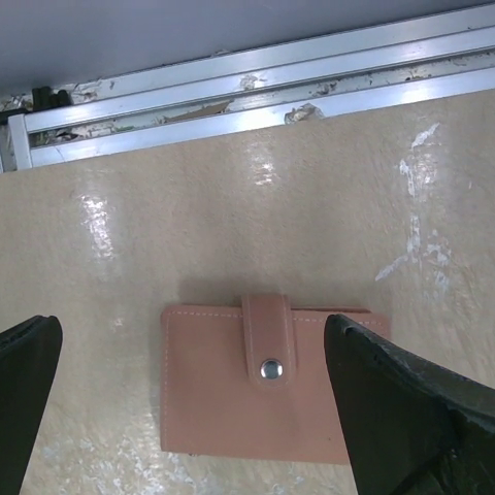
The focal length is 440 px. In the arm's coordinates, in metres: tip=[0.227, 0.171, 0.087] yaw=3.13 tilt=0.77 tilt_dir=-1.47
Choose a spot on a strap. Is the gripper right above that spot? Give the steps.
Strap: at (268, 324)
Going straight down, the gripper lands at: (212, 292)
Offset right in the picture ~ 0.028 m
Offset up in the picture ~ -0.011 m
Picture right, in the arm's axes = (cos(yaw), sin(yaw)) = (cos(3.13), sin(3.13)) = (-1.000, 0.012)
Picture up, in the arm's axes = (-sin(yaw), cos(yaw)) = (-0.012, -1.000)
Move = offset right * picture right + offset up * picture up = 0.028 * (-1.000, 0.012) + (-0.011) * (-0.012, -1.000) = (-0.028, 0.011) m
New position = tip + move = (0.227, 0.171) + (-0.028, 0.011) = (0.199, 0.182) m
Length of the move = sqrt((-0.028)**2 + 0.011**2) = 0.030 m
Lined up (within 0.02 m)? 0.030 >= 0.02, so no
